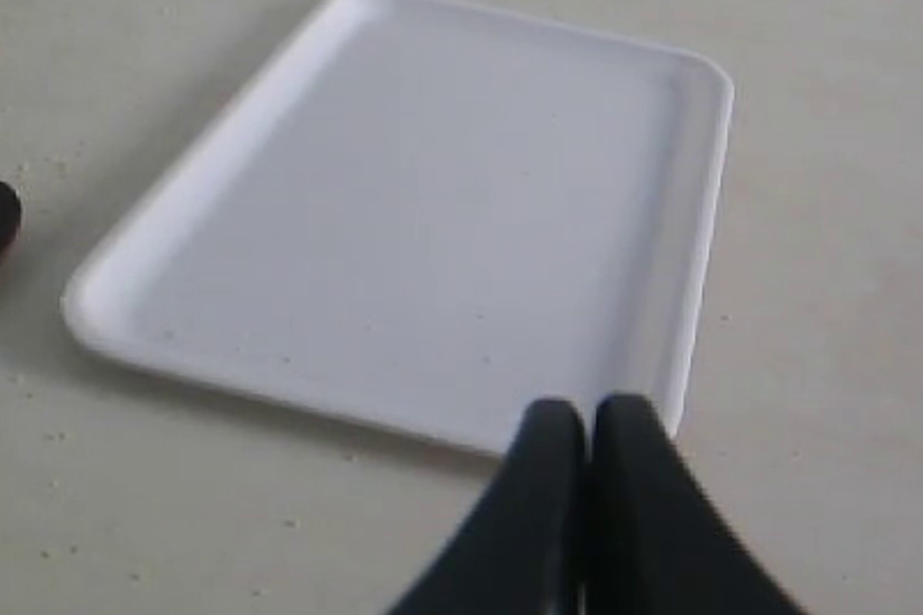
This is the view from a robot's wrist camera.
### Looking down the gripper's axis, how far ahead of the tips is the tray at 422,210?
29.4 cm

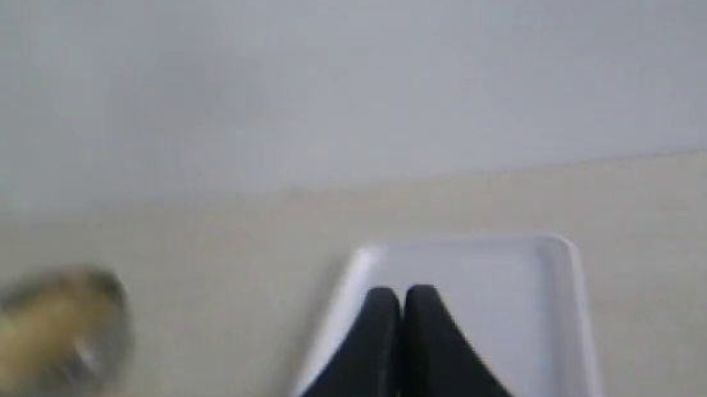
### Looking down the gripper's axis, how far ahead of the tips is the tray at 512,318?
29.8 cm

